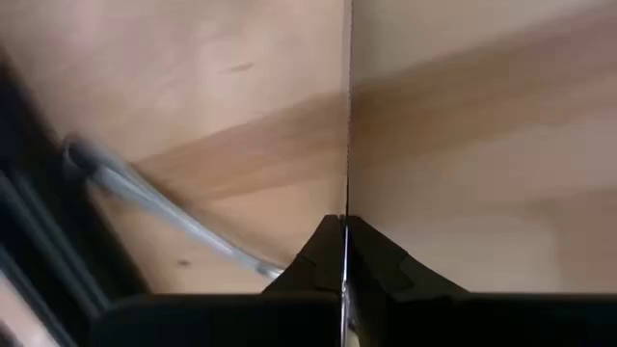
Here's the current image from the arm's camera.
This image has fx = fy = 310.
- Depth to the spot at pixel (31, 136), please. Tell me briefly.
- Around 13.7cm.
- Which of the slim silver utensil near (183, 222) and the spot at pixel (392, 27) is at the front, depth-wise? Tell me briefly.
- It's the spot at pixel (392, 27).
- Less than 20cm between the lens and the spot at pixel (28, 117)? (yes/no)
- Yes.
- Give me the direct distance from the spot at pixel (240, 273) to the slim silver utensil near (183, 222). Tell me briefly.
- Around 3.4cm, point to point.
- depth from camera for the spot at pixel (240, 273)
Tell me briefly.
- Its depth is about 13.9cm.
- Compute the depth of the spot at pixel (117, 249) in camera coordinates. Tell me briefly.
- Roughly 15.9cm.
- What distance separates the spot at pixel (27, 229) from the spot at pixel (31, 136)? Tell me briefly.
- About 4.5cm apart.
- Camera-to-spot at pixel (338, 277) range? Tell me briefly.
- The camera is 6.4cm from the spot at pixel (338, 277).
